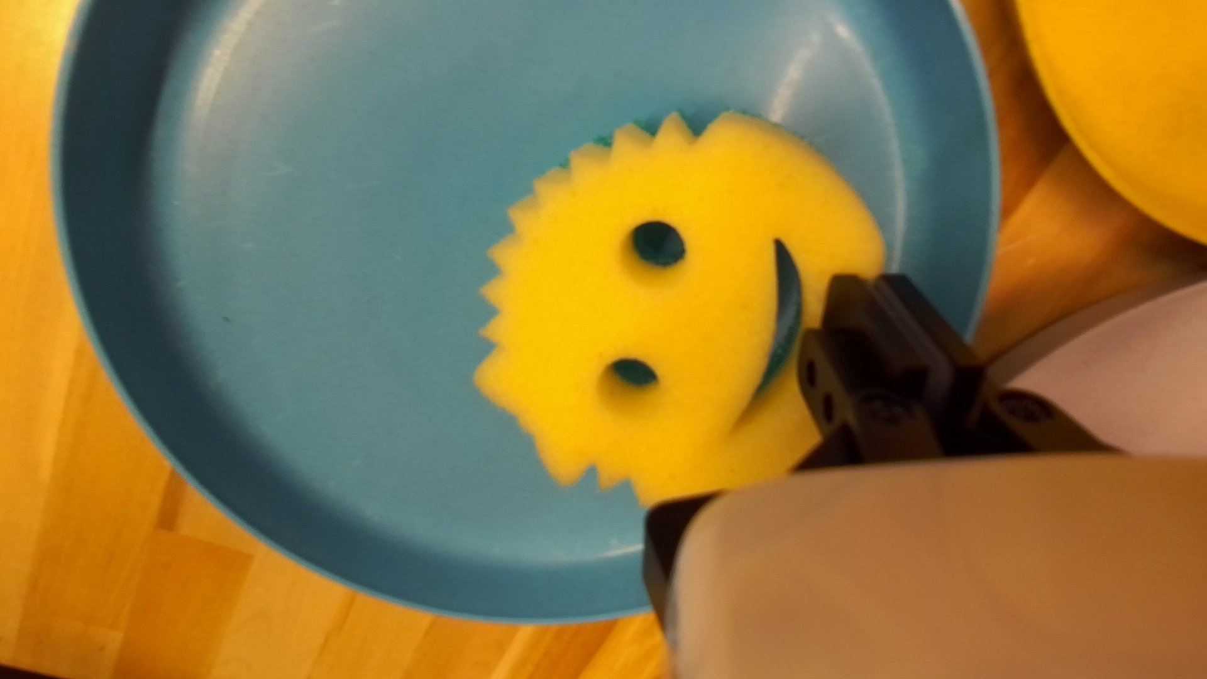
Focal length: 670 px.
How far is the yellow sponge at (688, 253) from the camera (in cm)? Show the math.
Real size ~ 9.9 cm
Endpoints: (604, 488), (739, 113)
Size in the image = sqrt((739 - 604)**2 + (488 - 113)**2) = 399 px
Distance = focal length * real size / size in the image = 670 * 9.9 / 399 = 16.6 cm
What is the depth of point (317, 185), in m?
0.188
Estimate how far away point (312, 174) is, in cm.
18.7
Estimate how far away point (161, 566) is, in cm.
24.6
